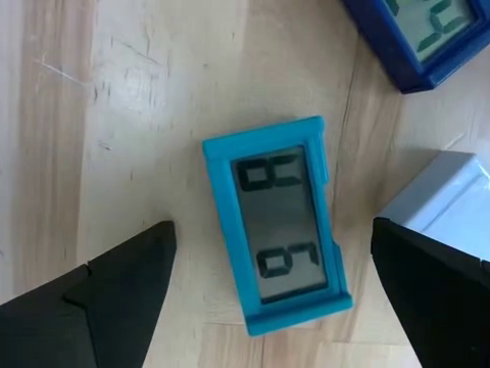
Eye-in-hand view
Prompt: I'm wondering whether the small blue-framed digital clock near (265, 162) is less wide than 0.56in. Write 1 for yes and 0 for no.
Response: 0

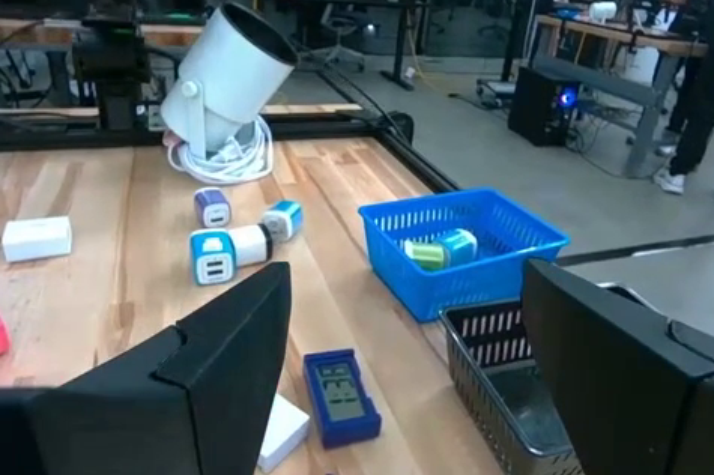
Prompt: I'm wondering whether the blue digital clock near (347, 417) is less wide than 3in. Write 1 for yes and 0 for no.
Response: 1

